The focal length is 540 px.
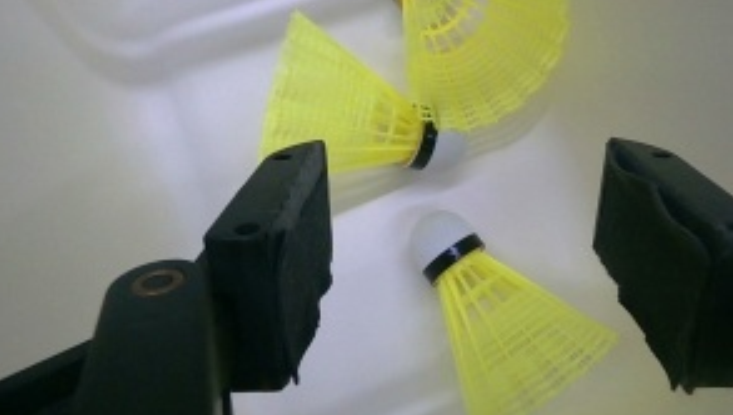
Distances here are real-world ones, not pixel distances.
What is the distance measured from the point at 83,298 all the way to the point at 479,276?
15.9cm

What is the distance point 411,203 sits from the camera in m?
0.233

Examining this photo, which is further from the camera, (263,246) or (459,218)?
(459,218)

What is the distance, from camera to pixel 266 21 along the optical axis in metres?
0.241

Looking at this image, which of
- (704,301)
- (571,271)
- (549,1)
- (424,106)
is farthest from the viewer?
(571,271)

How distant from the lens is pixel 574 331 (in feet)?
0.609

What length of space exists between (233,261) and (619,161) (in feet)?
0.229

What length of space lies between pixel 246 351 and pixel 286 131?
5.77 inches

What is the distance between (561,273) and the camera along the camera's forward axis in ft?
0.756

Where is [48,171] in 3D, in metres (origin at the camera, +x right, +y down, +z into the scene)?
(-0.128, -0.015, 0.236)

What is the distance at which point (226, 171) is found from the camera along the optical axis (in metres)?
0.234

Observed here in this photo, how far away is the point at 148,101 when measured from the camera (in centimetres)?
23.6

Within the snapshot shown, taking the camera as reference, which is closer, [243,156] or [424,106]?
[424,106]

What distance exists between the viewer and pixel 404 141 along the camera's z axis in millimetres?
211

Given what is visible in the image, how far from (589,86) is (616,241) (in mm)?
120

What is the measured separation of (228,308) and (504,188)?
0.176m

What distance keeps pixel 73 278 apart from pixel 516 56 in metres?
0.198

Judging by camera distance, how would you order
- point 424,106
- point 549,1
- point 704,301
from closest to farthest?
point 704,301
point 549,1
point 424,106

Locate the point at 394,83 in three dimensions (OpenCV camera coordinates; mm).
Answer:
(13, -55, 239)

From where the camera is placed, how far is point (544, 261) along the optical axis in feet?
0.759

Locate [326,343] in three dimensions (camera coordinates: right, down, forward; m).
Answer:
(-0.016, 0.056, 0.226)

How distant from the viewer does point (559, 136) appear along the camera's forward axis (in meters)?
0.226

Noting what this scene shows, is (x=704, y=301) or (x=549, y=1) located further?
(x=549, y=1)
